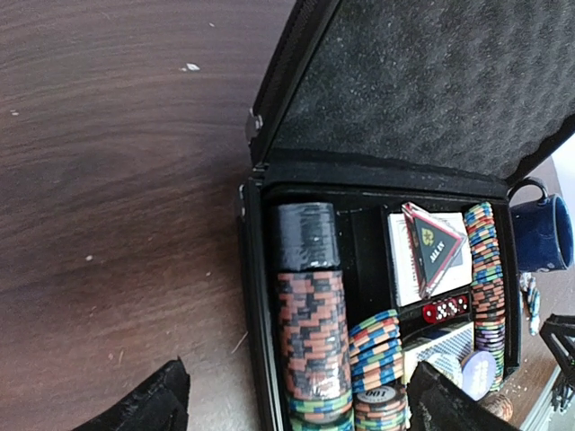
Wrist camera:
What depth does the camera see the dark blue cup near 542,222 at?
(A) 36 centimeters
(B) 25 centimeters
B
